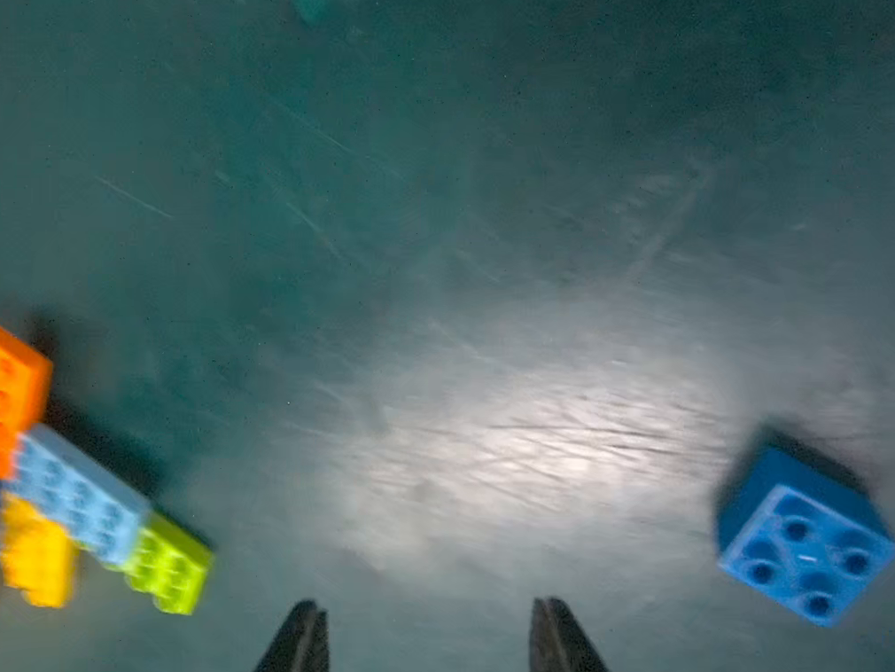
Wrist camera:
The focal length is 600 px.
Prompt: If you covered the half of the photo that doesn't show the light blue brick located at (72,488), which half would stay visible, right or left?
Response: left

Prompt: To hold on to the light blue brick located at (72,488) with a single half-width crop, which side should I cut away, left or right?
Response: right

